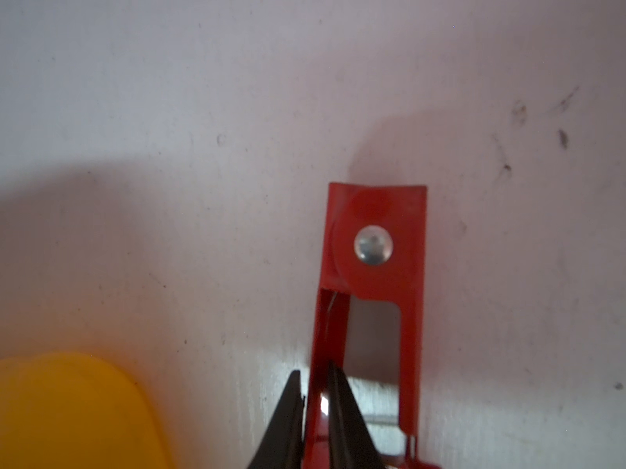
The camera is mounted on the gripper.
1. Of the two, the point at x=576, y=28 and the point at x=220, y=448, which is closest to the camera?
The point at x=576, y=28.
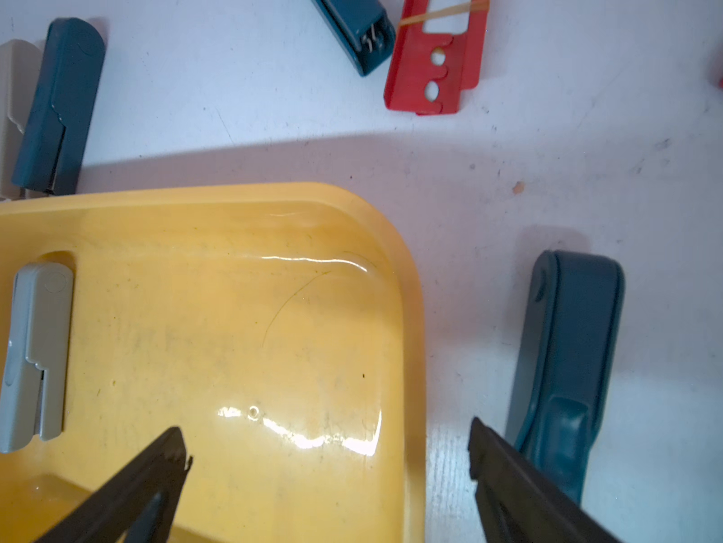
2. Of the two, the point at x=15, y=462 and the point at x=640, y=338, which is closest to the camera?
The point at x=640, y=338.
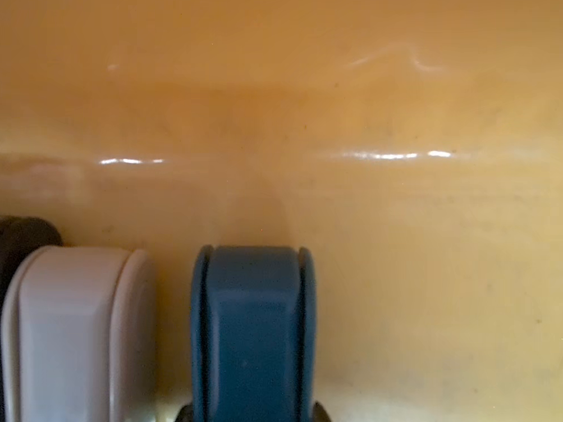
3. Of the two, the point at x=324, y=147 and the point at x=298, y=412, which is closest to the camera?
The point at x=298, y=412.
